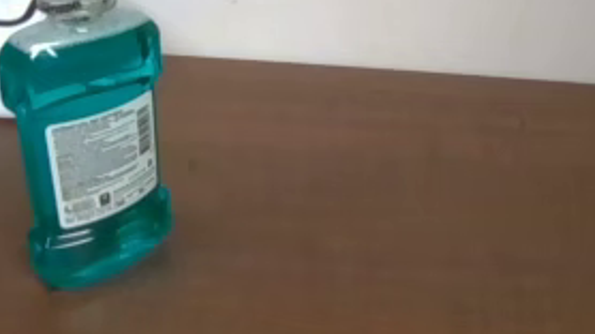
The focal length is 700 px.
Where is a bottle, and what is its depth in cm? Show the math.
Position in the image: (80, 63)
Opposite edges: (11, 109), (155, 99)
Size in pixels = sqrt((155 - 11)^2 + (109 - 99)^2) = 144 px
True size: about 6.6 cm
Depth = focal length * true size / size in pixels = 700 * 6.6 / 144 = 32.1 cm
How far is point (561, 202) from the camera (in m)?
0.455
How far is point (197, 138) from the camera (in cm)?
50.3
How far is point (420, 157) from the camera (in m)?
0.496
